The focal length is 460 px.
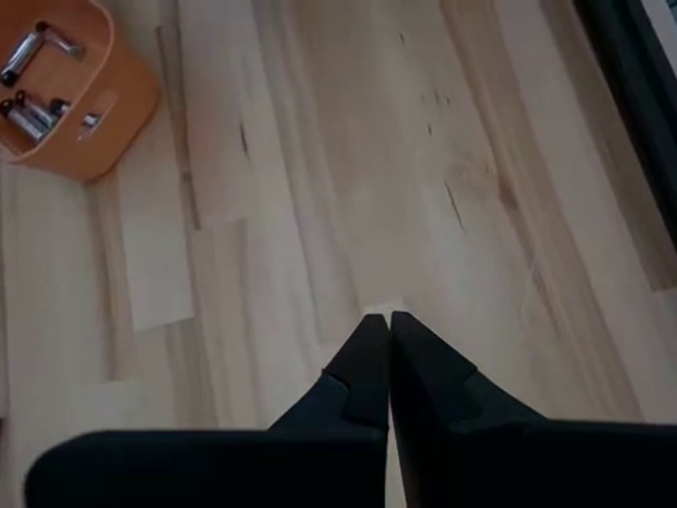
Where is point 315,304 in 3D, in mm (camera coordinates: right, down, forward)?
(-13, 28, 254)

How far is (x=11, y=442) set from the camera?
0.909ft

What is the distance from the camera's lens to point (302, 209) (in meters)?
0.267

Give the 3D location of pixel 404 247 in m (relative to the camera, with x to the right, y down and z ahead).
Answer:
(0.035, -0.003, 0.250)

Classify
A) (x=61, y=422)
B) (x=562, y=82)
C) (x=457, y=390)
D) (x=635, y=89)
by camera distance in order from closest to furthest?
1. (x=457, y=390)
2. (x=635, y=89)
3. (x=562, y=82)
4. (x=61, y=422)

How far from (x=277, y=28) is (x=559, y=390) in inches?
10.48

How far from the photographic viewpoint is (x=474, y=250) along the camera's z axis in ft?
0.792

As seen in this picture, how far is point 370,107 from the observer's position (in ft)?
0.886

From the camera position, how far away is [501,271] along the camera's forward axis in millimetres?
236

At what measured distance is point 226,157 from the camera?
0.933 ft

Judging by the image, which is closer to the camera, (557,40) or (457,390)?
(457,390)

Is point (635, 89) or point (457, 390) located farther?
point (635, 89)

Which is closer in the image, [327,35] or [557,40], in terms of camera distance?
[557,40]

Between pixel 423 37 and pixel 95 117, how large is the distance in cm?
19.6

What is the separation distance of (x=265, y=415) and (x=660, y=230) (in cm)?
22.1

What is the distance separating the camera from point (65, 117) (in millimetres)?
243

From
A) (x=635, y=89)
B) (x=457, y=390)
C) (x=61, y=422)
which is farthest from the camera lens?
(x=61, y=422)

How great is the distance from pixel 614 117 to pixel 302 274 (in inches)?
7.24

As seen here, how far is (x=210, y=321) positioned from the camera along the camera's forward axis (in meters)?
0.265

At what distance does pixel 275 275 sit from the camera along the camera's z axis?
262mm

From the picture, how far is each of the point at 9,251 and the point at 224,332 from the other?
0.563 feet

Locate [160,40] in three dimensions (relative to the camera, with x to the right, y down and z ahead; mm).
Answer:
(-123, -147, 314)

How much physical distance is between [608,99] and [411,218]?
120mm
